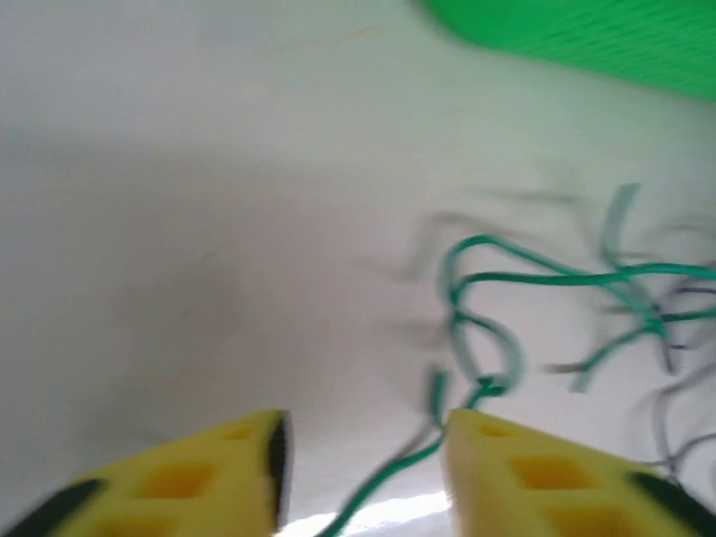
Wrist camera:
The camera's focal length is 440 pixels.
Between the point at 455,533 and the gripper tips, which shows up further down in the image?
the point at 455,533
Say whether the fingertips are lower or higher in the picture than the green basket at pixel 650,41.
lower
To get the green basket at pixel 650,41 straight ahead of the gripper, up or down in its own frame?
up
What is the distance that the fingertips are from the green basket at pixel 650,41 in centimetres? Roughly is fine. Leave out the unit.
15
